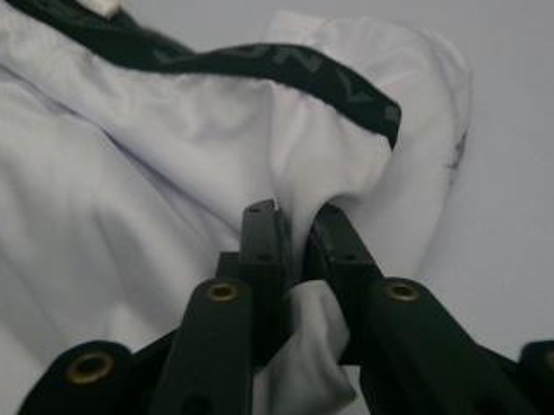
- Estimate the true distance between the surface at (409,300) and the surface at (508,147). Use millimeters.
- About 158 mm
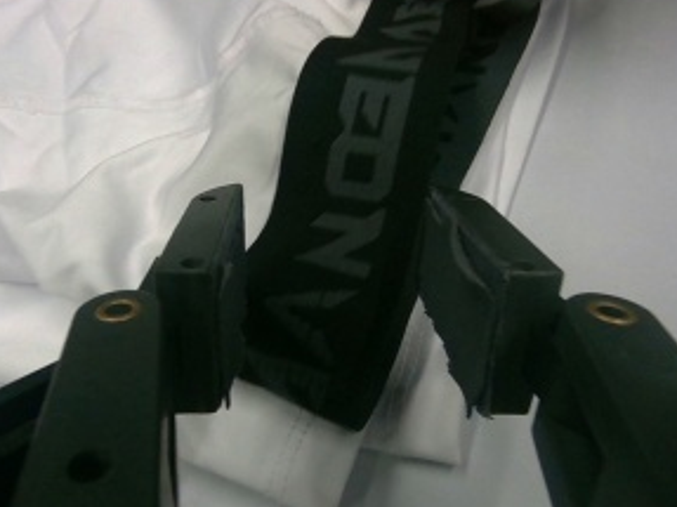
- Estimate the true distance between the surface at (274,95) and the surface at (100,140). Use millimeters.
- About 56 mm
